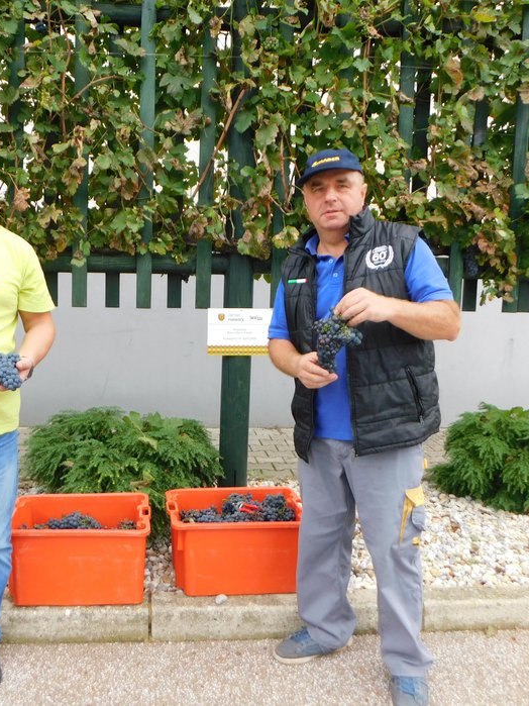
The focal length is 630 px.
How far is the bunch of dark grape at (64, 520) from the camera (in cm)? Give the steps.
Edges: (34, 525), (101, 525)
True size: about 30.1 cm
Size in pixels = 101 - 34 = 67 px
Distance from the camera = focal length * true size / size in pixels = 630 * 30.1 / 67 = 283.0 cm
